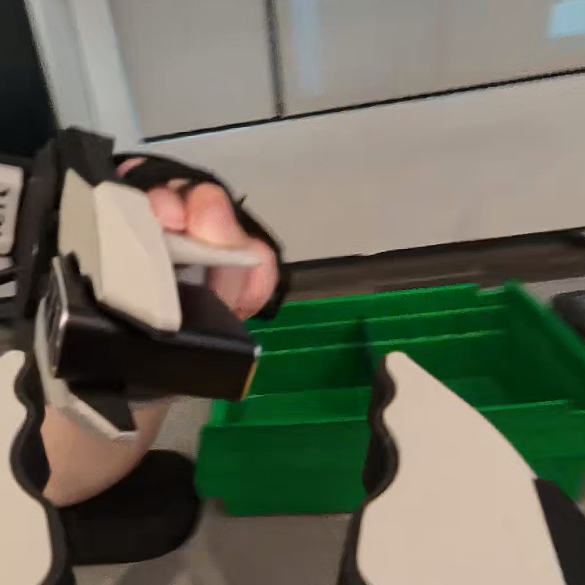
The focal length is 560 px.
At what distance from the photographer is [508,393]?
1.884 feet

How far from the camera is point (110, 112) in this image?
2.797m

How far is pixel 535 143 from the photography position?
9.815ft

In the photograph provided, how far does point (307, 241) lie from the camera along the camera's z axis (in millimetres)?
3081

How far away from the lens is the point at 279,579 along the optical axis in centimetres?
37.7

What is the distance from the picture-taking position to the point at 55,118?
1.394 meters
